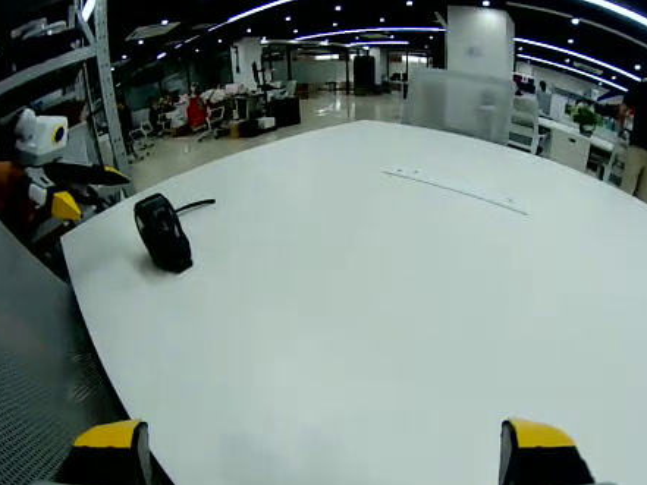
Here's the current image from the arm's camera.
Which is closer to the camera if you compare the point at (420, 314) and the point at (239, 34)?

point at (420, 314)

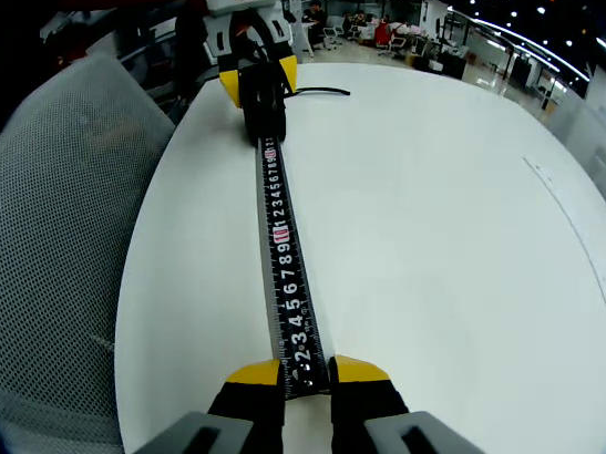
Which is closer to the camera if you compare the point at (279, 162) and the point at (278, 268)?

point at (278, 268)

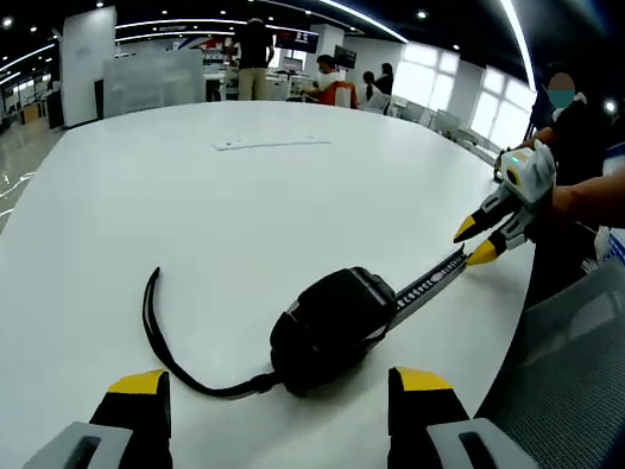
Which is closer to the camera if you compare the point at (435, 95) and the point at (284, 183)?

point at (284, 183)

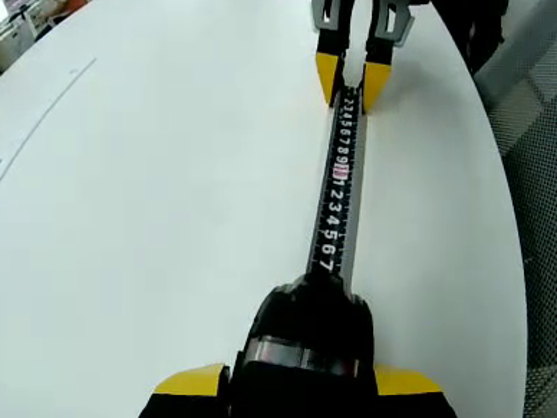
Which is closer to the camera if you compare the point at (191, 299) and the point at (96, 242)?

point at (191, 299)

